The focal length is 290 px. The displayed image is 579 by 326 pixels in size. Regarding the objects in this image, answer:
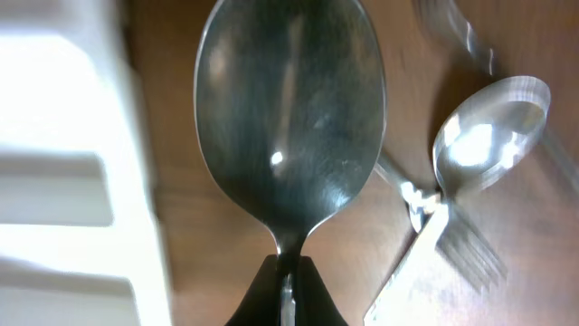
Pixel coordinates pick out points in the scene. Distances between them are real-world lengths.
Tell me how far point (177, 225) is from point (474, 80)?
0.691 feet

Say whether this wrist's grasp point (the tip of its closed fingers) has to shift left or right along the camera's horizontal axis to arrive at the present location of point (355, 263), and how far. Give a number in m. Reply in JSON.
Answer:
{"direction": "right", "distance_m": 0.048}

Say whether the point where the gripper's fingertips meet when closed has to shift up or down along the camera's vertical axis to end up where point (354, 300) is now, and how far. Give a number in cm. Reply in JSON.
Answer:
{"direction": "down", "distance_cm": 6.6}

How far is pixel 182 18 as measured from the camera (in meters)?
0.168

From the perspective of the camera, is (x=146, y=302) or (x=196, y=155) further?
(x=146, y=302)

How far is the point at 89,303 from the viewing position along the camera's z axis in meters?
0.250

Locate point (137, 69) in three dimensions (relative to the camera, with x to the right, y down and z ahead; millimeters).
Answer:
(-92, -57, 181)

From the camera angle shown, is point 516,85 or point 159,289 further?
point 159,289

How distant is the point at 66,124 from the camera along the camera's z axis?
0.201 meters

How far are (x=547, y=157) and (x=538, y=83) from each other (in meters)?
0.043

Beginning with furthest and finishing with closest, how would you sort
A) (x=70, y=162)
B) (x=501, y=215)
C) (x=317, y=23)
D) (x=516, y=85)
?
1. (x=70, y=162)
2. (x=501, y=215)
3. (x=516, y=85)
4. (x=317, y=23)

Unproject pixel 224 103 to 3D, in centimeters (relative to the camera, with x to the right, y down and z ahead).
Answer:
(-1.9, -1.7, 8.8)

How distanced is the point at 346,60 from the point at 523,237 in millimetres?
177

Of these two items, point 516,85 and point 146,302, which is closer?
point 516,85

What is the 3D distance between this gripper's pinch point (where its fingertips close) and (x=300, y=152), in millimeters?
38

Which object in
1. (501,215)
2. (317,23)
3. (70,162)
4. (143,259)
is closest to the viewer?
(317,23)

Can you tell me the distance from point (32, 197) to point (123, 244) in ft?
0.254

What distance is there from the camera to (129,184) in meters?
0.208

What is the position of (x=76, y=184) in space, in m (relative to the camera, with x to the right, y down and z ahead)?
(-0.153, 0.016, 0.212)

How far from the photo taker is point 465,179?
17.5 centimetres

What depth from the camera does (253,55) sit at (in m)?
0.085

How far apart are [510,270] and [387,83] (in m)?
0.147

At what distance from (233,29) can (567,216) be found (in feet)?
0.707

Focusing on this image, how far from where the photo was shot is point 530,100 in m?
0.157

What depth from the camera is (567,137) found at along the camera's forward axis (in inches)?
6.30

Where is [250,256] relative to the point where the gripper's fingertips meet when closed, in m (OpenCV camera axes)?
(-0.027, 0.034, 0.119)

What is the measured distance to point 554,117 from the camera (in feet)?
0.518
